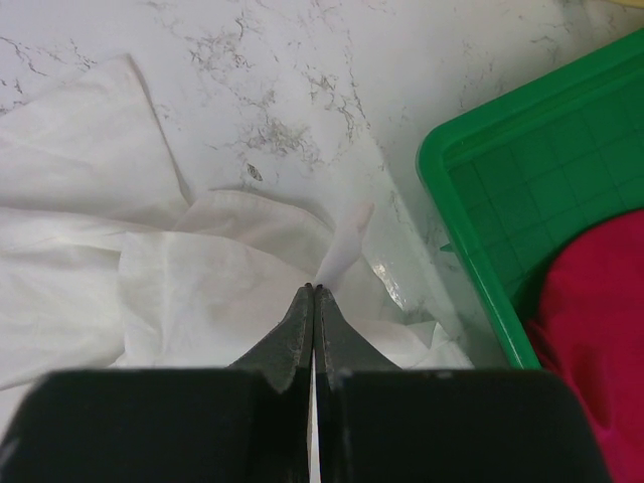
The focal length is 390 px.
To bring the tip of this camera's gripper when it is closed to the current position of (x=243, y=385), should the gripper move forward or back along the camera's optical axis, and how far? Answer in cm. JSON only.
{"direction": "back", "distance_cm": 11.5}

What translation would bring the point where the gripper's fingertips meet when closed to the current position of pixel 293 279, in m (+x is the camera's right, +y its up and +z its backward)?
(-0.014, -0.001, -0.087)

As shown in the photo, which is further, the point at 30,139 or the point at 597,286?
the point at 30,139

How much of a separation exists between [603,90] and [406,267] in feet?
0.545

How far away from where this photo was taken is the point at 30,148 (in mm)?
259

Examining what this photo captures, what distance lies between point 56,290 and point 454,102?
29.0 centimetres

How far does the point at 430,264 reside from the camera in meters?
0.254

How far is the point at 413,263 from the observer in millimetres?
254

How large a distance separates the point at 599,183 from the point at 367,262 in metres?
0.155

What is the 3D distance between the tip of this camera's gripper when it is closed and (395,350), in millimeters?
112

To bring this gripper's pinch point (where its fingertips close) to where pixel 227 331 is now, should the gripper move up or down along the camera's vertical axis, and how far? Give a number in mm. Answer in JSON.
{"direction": "down", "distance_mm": 30}

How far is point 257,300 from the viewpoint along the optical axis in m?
0.230

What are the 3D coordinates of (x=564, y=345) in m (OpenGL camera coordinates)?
(0.137, -0.058, -0.219)

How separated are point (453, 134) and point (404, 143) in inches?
2.52

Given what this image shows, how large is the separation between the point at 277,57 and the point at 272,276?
0.141m

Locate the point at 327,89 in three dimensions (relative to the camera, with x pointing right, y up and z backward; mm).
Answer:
(5, 99, -254)

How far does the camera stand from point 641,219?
239mm

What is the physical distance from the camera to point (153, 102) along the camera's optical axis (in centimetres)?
25.7

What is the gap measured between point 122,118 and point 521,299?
0.286 m

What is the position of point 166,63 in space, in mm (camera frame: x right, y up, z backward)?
(-101, 117, -256)

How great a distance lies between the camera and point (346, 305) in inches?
9.80

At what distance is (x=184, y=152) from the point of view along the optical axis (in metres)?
0.257

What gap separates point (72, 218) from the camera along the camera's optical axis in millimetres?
257
